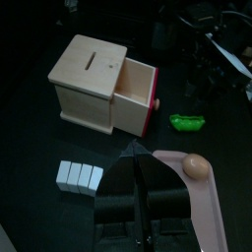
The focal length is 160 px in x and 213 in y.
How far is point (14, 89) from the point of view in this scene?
44.5 cm

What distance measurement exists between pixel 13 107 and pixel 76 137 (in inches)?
7.55

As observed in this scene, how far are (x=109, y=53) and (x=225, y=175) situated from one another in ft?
1.17

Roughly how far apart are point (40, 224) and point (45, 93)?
27.7 centimetres

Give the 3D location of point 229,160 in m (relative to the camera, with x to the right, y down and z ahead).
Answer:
(0.259, 0.064, 0.383)

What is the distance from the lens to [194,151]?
38.9 centimetres

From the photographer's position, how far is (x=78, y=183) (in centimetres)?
29.2

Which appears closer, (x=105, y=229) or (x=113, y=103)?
(x=105, y=229)

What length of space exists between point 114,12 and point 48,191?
613 millimetres

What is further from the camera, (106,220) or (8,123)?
(8,123)

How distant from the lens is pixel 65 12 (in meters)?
0.67

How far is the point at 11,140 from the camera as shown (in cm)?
36.6

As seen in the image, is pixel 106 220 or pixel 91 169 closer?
pixel 106 220

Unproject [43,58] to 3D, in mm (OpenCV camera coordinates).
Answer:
(-282, -175, 521)

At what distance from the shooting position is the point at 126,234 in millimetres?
71

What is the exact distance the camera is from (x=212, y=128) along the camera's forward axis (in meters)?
0.43

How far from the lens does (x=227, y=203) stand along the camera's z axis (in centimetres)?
33.1
